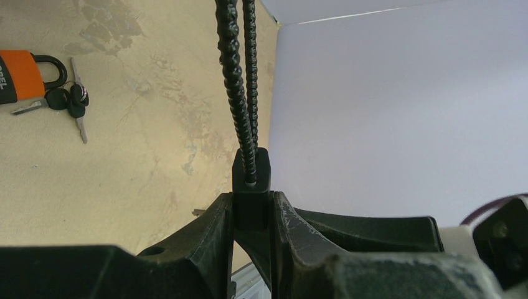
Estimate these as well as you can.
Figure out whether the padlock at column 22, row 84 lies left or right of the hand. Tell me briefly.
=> Left, judging by the image.
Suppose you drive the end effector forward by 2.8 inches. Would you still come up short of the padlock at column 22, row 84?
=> yes
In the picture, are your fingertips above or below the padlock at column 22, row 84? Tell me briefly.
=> In the picture, the fingertips are below the padlock at column 22, row 84.
